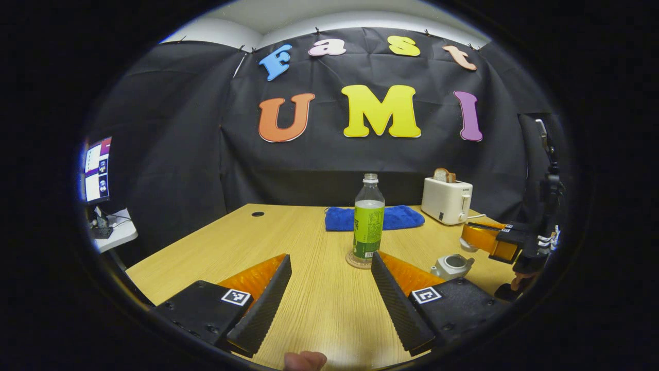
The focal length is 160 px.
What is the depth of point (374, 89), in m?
0.586
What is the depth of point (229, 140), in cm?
71.9
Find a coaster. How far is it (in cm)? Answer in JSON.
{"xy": [360, 263], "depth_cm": 29.3}
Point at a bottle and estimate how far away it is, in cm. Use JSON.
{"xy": [369, 201], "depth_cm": 28.5}
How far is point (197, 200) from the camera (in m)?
0.612
